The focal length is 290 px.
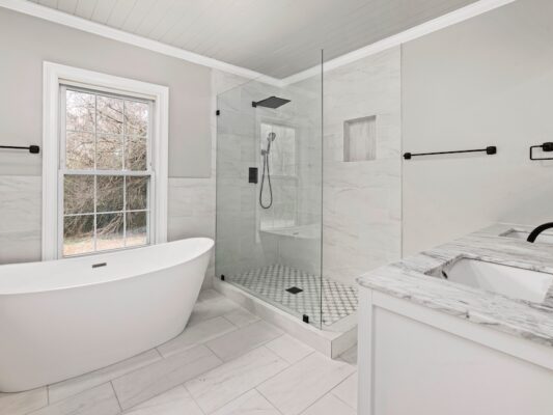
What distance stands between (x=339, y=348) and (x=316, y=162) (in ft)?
5.06

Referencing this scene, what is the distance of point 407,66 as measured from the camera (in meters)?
2.61

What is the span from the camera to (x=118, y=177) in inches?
109

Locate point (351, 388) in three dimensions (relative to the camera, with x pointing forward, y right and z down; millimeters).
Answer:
(1698, 434, 1051)

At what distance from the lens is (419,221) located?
257cm

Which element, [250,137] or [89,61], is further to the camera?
[250,137]

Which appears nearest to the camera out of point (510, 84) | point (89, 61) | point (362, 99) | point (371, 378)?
point (371, 378)

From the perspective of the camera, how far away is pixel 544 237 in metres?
1.76

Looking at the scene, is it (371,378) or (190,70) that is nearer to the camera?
(371,378)

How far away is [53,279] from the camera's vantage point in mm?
2218

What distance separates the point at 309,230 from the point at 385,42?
1.90 metres

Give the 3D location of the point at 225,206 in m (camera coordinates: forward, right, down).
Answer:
(3.23, -0.56, -0.01)

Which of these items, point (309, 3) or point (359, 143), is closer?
point (309, 3)

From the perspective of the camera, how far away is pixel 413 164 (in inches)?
102

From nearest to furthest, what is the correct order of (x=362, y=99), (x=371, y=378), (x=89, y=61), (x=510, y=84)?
(x=371, y=378) < (x=510, y=84) < (x=89, y=61) < (x=362, y=99)

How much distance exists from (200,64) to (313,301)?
2.64 m

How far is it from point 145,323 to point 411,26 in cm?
314

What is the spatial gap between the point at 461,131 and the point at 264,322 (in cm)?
223

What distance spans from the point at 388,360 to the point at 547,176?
1.88 m

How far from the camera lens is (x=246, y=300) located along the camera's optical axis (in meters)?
2.76

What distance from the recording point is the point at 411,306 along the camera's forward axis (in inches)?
32.6

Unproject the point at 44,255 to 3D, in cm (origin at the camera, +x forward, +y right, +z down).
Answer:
(230, -182, 38)

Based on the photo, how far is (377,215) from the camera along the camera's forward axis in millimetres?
2891
